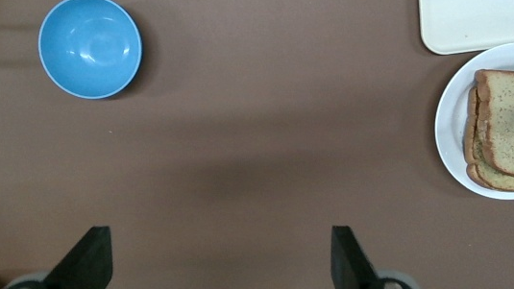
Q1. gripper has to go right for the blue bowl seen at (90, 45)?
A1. no

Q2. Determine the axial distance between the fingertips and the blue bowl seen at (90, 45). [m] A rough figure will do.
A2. 0.36

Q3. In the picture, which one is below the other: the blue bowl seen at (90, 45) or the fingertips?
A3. the fingertips

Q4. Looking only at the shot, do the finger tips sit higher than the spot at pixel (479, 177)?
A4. no

